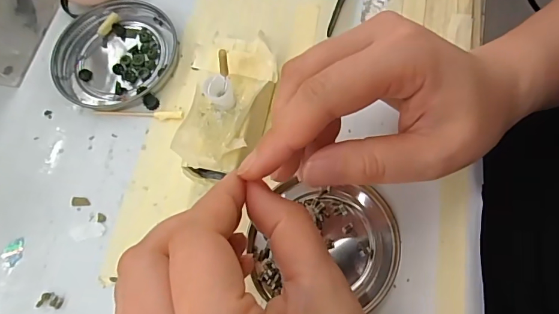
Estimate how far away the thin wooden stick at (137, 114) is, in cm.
26.2
